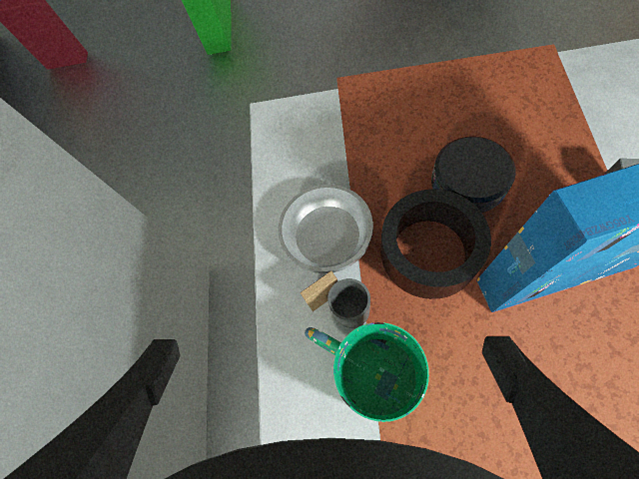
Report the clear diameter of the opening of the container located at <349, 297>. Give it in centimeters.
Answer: 3.6
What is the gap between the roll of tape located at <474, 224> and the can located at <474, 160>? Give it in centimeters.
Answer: 0.5
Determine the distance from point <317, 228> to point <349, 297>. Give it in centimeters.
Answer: 8.9
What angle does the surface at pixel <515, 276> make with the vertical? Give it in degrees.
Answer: 0
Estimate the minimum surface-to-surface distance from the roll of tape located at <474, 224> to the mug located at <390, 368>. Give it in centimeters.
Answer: 5.3
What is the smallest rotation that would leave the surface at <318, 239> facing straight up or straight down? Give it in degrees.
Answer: 0
